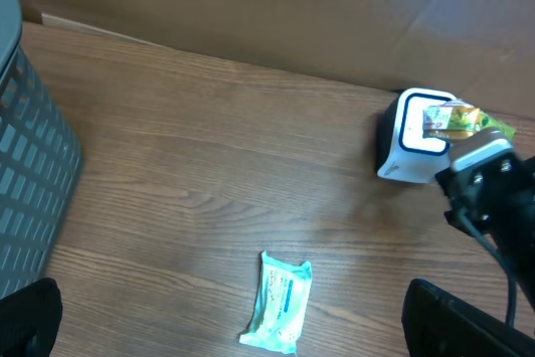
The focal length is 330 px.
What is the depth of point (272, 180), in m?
0.522
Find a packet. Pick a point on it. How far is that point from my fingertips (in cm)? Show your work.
Where the fingertips would meet: at (223, 298), depth ≈ 9.5 cm
Packet: at (273, 333), depth ≈ 43.0 cm
Ahead = object depth − fingertip depth = 43.0 − 9.5 = 33.5 cm
Right of the fingertips ≈ 6.1 cm
Down from the fingertips ≈ 16.5 cm
Total distance = √(ahead² + right² + down²) = √(33.5² + 6.1² + 16.5²) = 37.8 cm
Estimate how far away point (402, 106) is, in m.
0.470
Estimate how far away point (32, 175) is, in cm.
36.5
